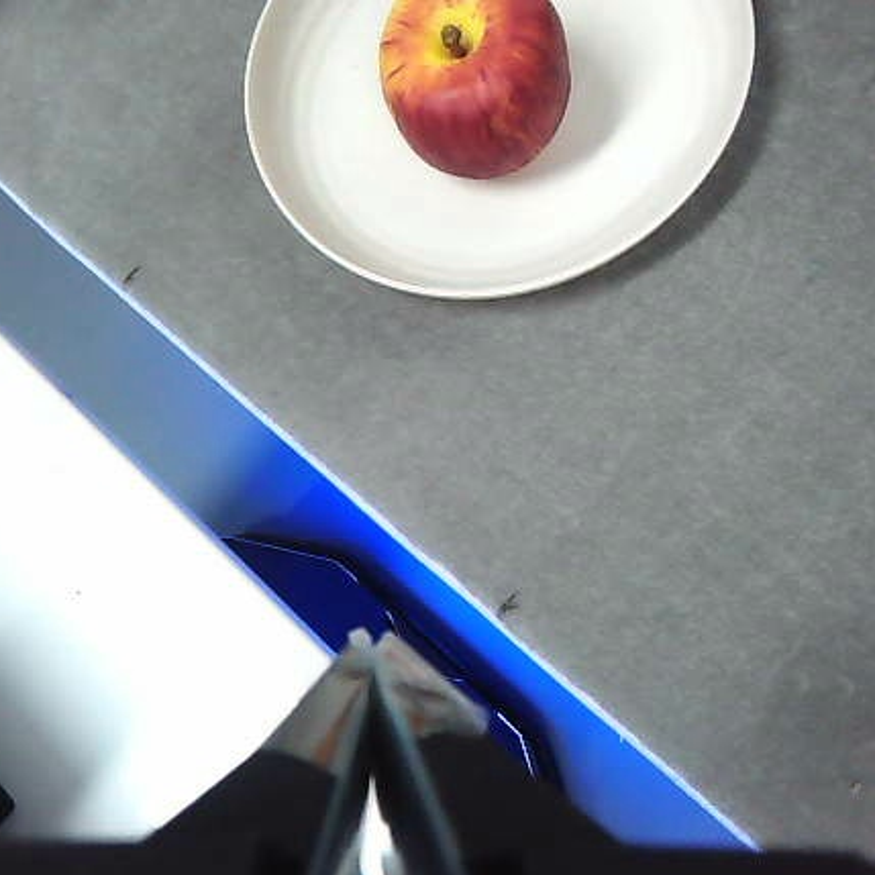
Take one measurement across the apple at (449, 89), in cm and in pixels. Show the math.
True span: about 6.8 cm
Endpoints: (382, 89), (570, 89)
Apparent span = 570 - 382 = 188 px
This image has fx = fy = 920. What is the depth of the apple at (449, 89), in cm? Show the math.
Distance = focal length * true span / apparent span = 920 * 6.8 / 188 = 33.3 cm
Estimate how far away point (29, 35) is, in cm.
44.7
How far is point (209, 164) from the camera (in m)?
0.411
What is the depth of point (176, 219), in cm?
40.8
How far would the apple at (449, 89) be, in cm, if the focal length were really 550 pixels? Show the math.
Distance = focal length * true span / apparent span = 550 * 6.8 / 188 = 19.9 cm
